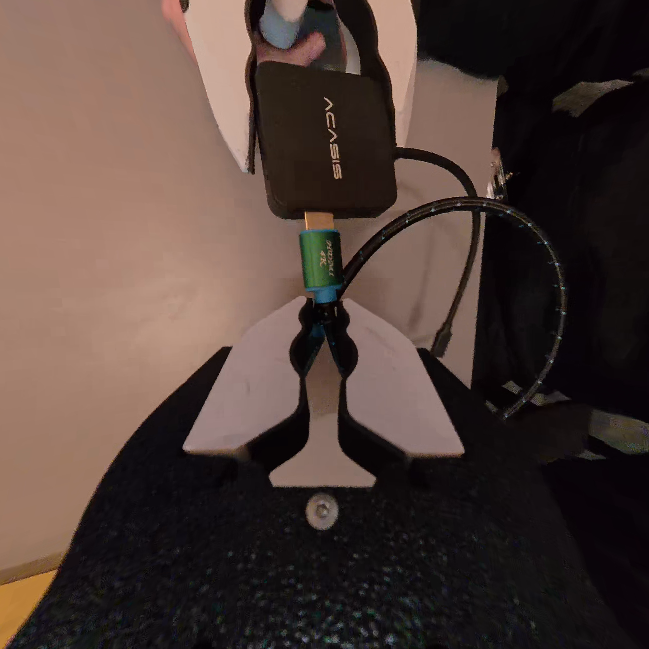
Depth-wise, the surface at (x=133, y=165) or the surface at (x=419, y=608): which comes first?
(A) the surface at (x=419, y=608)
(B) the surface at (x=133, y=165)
(A) the surface at (x=419, y=608)
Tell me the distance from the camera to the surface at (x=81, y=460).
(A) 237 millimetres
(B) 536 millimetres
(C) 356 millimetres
(A) 237 millimetres
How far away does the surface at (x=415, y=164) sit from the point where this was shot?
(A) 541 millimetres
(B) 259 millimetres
(B) 259 millimetres
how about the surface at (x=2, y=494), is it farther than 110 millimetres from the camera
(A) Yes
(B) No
(A) Yes
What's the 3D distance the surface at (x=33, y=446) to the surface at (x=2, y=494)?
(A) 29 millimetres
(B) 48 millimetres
(B) 48 millimetres
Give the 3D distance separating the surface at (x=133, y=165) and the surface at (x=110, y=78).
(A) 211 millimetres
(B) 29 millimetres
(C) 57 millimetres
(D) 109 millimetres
(C) 57 millimetres
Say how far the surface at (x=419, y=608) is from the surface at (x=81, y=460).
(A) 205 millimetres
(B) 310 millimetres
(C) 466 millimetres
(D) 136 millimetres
(B) 310 millimetres
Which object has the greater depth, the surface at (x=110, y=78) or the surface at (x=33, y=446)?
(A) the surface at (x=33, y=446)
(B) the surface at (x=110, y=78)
(A) the surface at (x=33, y=446)
